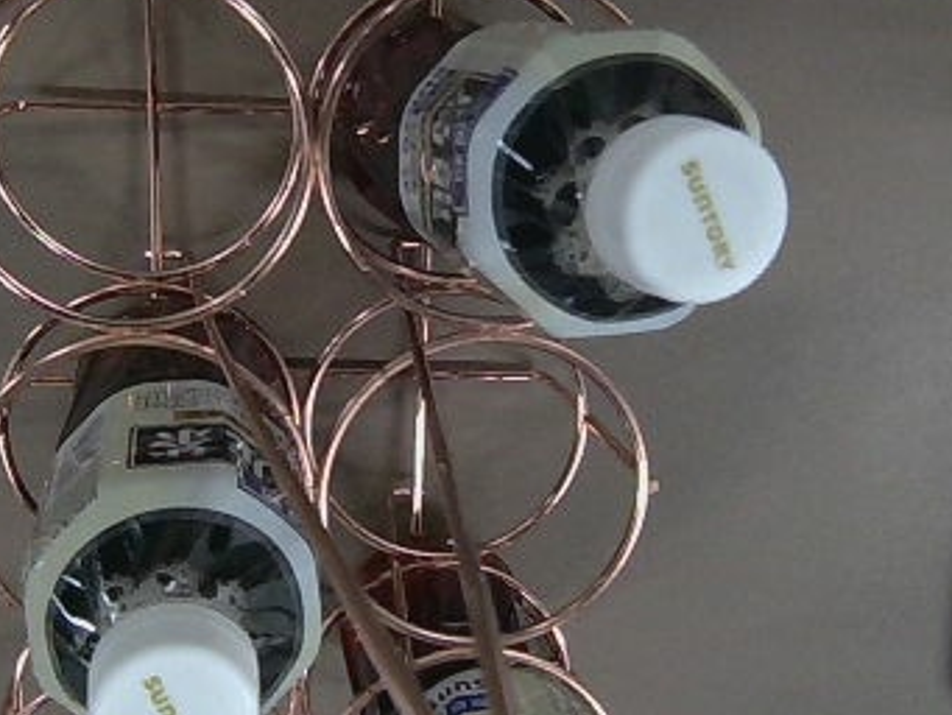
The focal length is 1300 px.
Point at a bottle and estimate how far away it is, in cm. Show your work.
Pixel: (171, 571)
Edges: (26, 569), (314, 569)
Apparent span = 314 - 26 = 288 px
True span ≈ 6.1 cm
Distance = focal length × true span / apparent span = 1300 × 6.1 / 288 = 27.5 cm
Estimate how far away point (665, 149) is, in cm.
20.7
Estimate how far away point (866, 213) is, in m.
0.436
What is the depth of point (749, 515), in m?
0.469
